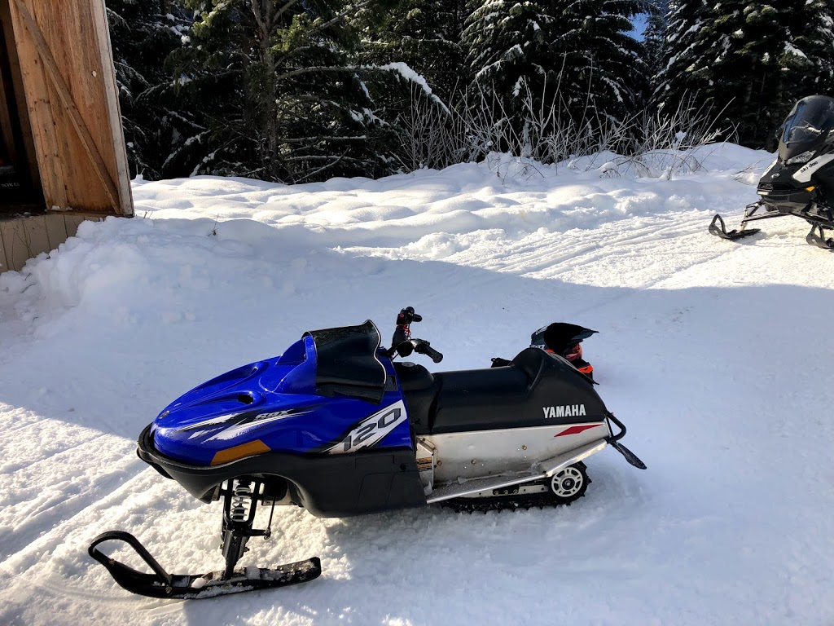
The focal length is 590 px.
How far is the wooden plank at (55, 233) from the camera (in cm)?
508.6
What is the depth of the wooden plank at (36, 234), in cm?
495.3
